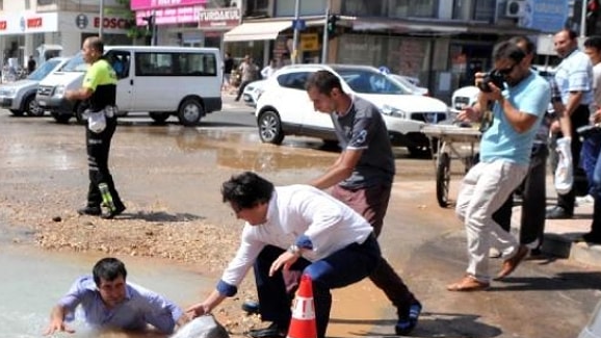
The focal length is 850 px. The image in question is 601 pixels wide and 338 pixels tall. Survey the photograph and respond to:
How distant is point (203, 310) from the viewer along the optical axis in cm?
483

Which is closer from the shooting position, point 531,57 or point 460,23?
point 531,57

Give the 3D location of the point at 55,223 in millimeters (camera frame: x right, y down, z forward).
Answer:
(-2370, 523, 8151)

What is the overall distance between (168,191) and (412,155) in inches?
277

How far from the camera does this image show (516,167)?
5939 millimetres

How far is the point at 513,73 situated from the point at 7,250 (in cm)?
429

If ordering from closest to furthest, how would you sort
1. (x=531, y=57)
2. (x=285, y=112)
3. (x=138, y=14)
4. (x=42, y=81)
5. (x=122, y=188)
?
(x=531, y=57) → (x=122, y=188) → (x=285, y=112) → (x=42, y=81) → (x=138, y=14)

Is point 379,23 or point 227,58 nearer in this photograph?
point 379,23

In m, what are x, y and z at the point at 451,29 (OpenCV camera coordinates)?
(6.07, -5.59, 34.18)

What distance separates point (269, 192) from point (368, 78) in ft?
40.2

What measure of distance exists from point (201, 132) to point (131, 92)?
2.16m

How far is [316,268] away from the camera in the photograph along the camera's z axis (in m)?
4.48

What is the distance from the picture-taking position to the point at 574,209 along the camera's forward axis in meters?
8.99

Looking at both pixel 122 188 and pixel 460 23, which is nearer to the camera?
pixel 122 188

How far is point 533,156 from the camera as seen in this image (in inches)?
269

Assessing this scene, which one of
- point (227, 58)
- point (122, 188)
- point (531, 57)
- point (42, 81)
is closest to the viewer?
point (531, 57)

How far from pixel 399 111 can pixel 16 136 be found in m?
7.71

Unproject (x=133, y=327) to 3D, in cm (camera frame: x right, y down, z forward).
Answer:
(-103, 97, 519)

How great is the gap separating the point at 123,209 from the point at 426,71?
28.6 m

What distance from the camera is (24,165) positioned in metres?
12.5

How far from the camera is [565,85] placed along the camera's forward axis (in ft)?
26.1

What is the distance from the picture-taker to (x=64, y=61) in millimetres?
21803

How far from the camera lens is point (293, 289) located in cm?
479
